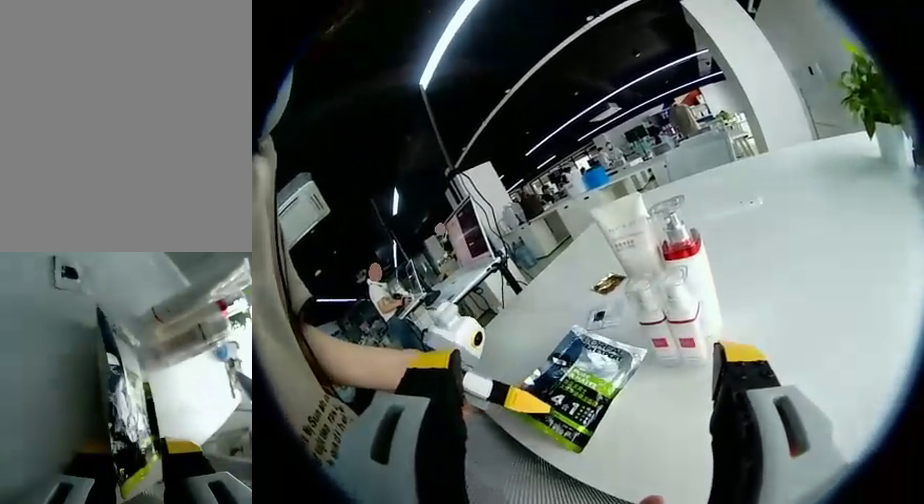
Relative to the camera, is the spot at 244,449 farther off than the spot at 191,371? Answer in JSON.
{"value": true}

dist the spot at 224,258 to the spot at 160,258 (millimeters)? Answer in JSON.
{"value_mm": 2253}

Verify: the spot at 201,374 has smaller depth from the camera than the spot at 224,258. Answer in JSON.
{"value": true}

